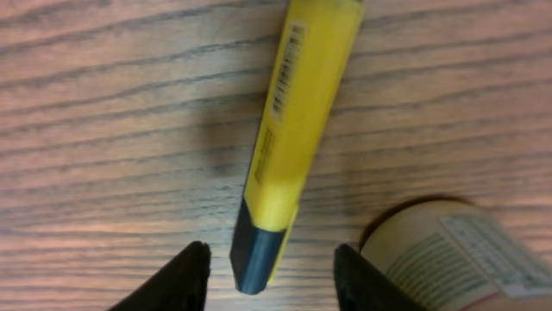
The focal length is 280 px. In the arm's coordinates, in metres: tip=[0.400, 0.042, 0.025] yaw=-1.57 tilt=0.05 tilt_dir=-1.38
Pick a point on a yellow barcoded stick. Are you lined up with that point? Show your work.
Yellow barcoded stick: at (323, 21)
Going straight down, the gripper lands at: (272, 251)
Gap right in the image: about 0.013 m
Gap up in the image: about 0.072 m
Image right, in the arm's axes = (cos(yaw), sin(yaw)) = (cos(-1.57), sin(-1.57)) = (0.001, -1.000)
Image up, in the arm's axes = (-sin(yaw), cos(yaw)) = (1.000, 0.001)
Move = gap right * image right + gap up * image up = 0.013 * (0.001, -1.000) + 0.072 * (1.000, 0.001) = (0.072, -0.013) m
Goal = tip + move = (0.400, 0.042) + (0.072, -0.013) = (0.472, 0.029) m
Distance to move = sqrt(0.072^2 + (-0.013)^2) = 0.073 m
Lined up (within 0.02 m)? 0.073 >= 0.02, so no
